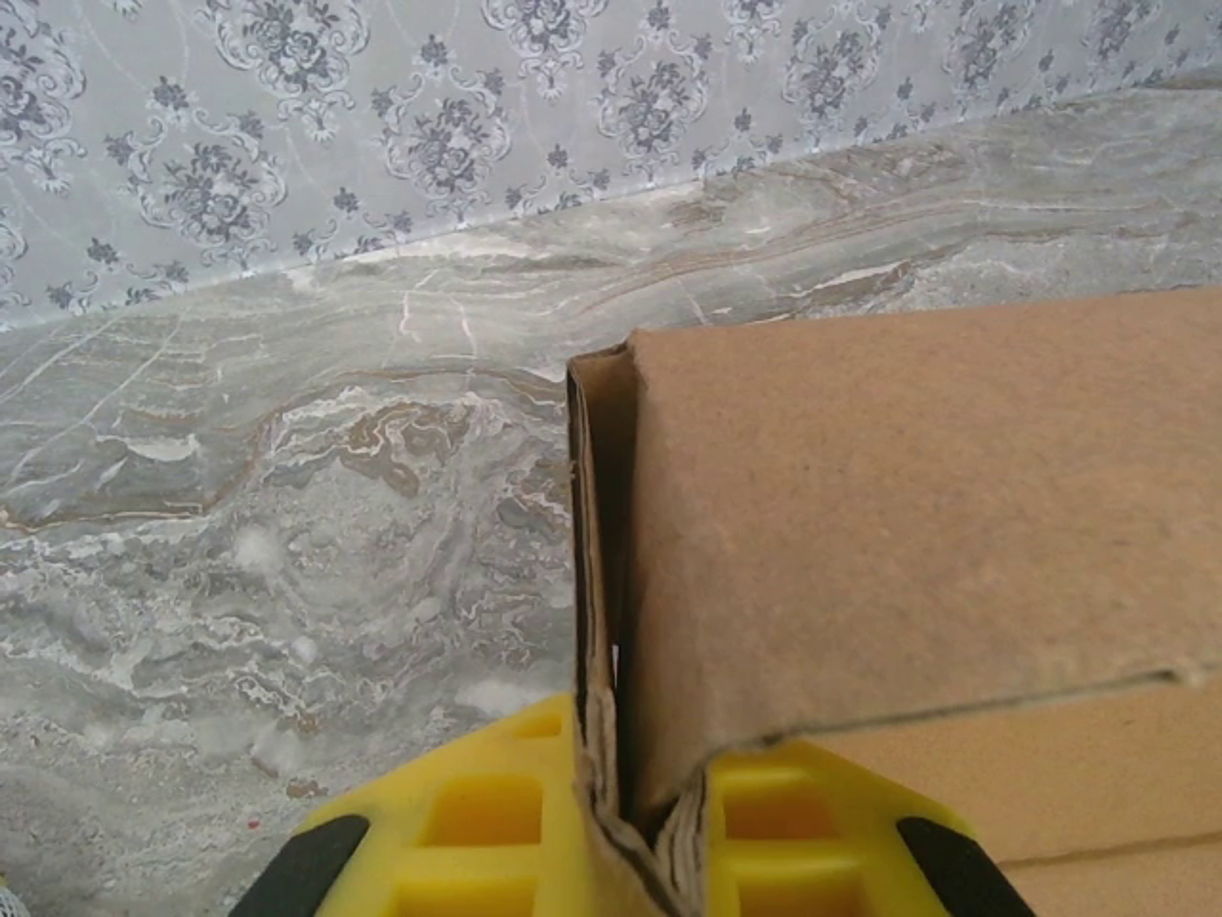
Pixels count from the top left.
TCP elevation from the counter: 13.4 centimeters
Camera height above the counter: 22.8 centimeters
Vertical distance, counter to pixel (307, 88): 7.3 centimeters
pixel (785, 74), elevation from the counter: 3.9 centimeters
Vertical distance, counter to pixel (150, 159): 5.5 centimeters
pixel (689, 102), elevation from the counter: 3.3 centimeters
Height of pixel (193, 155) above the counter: 5.3 centimeters
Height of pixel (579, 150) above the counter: 1.7 centimeters
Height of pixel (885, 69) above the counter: 3.1 centimeters
